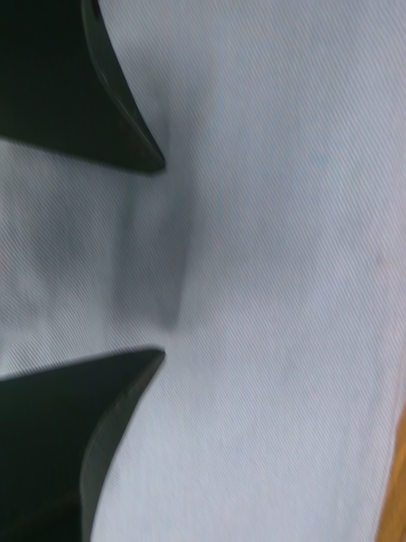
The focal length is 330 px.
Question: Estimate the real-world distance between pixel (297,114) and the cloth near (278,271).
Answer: approx. 6.7 centimeters

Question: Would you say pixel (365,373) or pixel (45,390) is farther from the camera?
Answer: pixel (365,373)

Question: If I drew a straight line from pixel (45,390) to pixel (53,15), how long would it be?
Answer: approx. 9.3 centimeters

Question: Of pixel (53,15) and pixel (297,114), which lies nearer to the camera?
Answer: pixel (53,15)

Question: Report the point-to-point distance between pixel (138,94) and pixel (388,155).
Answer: approx. 11.0 centimeters

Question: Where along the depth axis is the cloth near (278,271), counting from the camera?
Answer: approx. 15.1 centimeters

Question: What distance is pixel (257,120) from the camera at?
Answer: approx. 14.1 centimeters

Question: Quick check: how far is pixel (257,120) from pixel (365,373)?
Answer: approx. 12.4 centimeters

